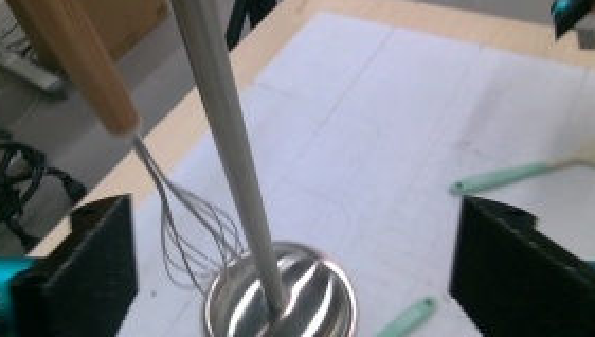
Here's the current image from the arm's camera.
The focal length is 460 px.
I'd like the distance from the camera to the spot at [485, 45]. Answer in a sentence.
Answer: Measured from the camera, the spot at [485, 45] is 0.688 m away.
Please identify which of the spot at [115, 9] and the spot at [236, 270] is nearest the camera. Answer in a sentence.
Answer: Out of the spot at [115, 9] and the spot at [236, 270], closest to the camera is the spot at [236, 270].
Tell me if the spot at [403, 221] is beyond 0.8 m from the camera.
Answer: No
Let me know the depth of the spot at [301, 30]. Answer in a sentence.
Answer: From the lens, the spot at [301, 30] is about 0.723 m away.
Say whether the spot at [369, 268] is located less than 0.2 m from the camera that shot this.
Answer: No
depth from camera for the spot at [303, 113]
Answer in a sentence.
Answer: The picture puts the spot at [303, 113] at a depth of 0.605 m.
